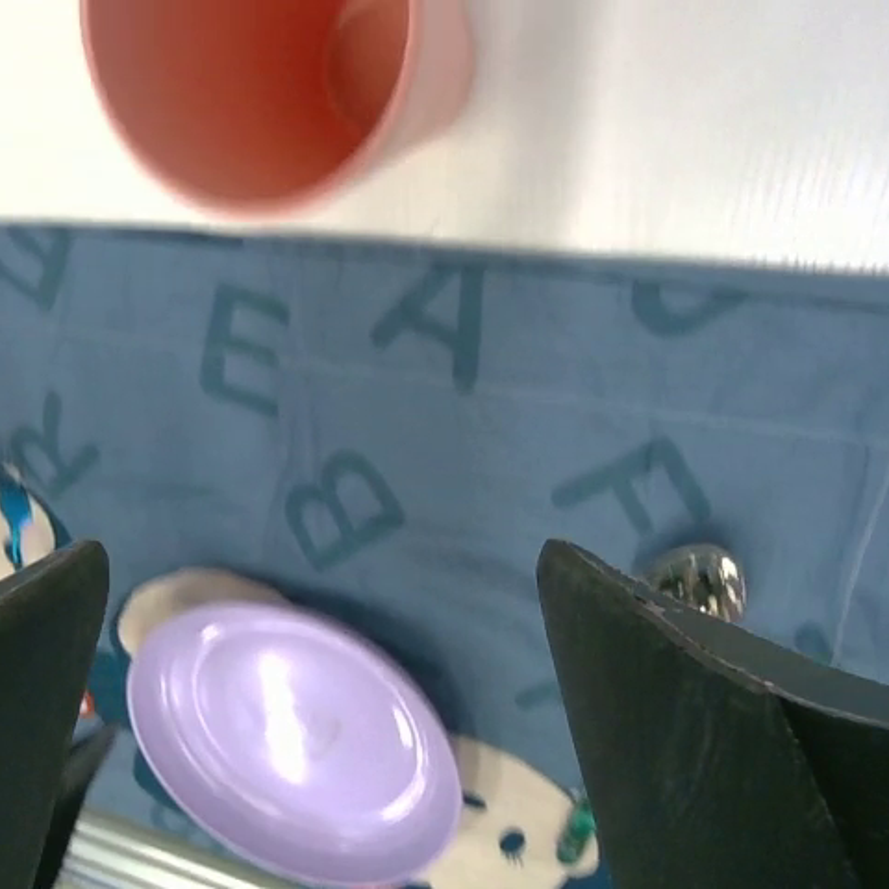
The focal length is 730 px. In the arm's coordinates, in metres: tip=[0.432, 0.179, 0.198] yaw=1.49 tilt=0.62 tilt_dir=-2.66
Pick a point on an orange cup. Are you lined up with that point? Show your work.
Orange cup: pixel (249, 84)
Spot straight below the gripper: (474, 360)
Offset right in the image ≈ -0.067 m
Offset up in the image ≈ 0.100 m
Image right, in the arm's axes = (cos(yaw), sin(yaw)) = (cos(1.49), sin(1.49)) = (0.081, 0.997)
Image up, in the arm's axes = (-sin(yaw), cos(yaw)) = (-0.997, 0.081)
Move = offset right × image right + offset up × image up = -0.067 × (0.081, 0.997) + 0.100 × (-0.997, 0.081) = (-0.105, -0.059) m
Target = tip + move = (0.432, 0.179) + (-0.105, -0.059) = (0.327, 0.120) m
Length of the move = √((-0.105)² + (-0.059)²) = 0.120 m
Lined up (within 0.02 m)? 0.120 ≥ 0.02, so no
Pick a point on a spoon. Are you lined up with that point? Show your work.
Spoon: pixel (701, 580)
Spot straight below the gripper: (474, 360)
Offset right in the image ≈ 0.098 m
Offset up in the image ≈ -0.072 m
Image right, in the arm's axes = (cos(yaw), sin(yaw)) = (cos(1.49), sin(1.49)) = (0.081, 0.997)
Image up, in the arm's axes = (-sin(yaw), cos(yaw)) = (-0.997, 0.081)
Move = offset right × image right + offset up × image up = 0.098 × (0.081, 0.997) + (-0.072) × (-0.997, 0.081) = (0.080, 0.092) m
Target = tip + move = (0.432, 0.179) + (0.080, 0.092) = (0.512, 0.271) m
Length of the move = √(0.080² + 0.092²) = 0.122 m
Lined up (within 0.02 m)? 0.122 ≥ 0.02, so no
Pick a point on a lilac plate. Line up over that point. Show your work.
Lilac plate: pixel (293, 743)
Spot straight below the gripper: (474, 360)
Offset right in the image ≈ -0.090 m
Offset up in the image ≈ -0.242 m
Image right, in the arm's axes = (cos(yaw), sin(yaw)) = (cos(1.49), sin(1.49)) = (0.081, 0.997)
Image up, in the arm's axes = (-sin(yaw), cos(yaw)) = (-0.997, 0.081)
Move = offset right × image right + offset up × image up = -0.090 × (0.081, 0.997) + (-0.242) × (-0.997, 0.081) = (0.234, -0.109) m
Target = tip + move = (0.432, 0.179) + (0.234, -0.109) = (0.666, 0.070) m
Length of the move = √(0.234² + (-0.109)²) = 0.258 m
Already lined up (within 0.02 m)? 0.258 ≥ 0.02, so no
